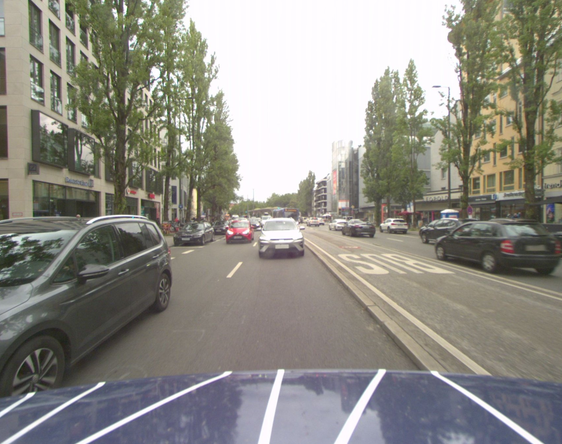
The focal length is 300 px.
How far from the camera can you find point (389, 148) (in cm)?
4524

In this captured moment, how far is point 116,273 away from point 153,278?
936mm

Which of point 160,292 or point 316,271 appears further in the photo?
point 316,271

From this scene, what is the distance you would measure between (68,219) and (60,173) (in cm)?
337

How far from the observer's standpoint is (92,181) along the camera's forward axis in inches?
997

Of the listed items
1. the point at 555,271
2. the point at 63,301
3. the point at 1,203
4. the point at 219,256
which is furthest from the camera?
the point at 1,203

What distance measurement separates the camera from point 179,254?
47.1 ft

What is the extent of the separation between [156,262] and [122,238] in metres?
1.04

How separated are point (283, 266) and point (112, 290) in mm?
6918

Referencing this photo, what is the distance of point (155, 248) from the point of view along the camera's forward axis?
521 centimetres

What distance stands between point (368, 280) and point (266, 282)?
2.58 metres

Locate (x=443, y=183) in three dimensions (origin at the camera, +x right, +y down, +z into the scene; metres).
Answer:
(27.95, -6.55, 51.23)

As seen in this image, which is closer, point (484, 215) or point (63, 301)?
point (63, 301)

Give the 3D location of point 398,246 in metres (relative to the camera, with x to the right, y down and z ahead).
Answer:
(6.62, 1.38, 16.75)

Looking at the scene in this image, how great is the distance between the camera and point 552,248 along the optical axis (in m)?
6.59

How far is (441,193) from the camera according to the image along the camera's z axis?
1864 inches

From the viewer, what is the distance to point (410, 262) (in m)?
10.1

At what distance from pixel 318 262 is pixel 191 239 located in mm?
9762

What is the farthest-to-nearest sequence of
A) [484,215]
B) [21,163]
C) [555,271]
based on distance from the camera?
[484,215], [21,163], [555,271]

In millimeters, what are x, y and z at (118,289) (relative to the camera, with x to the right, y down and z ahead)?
(-1942, 804, 3598)

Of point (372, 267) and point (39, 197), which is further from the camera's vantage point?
point (39, 197)

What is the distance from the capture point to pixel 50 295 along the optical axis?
2.76 m

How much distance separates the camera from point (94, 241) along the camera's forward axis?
3623 millimetres
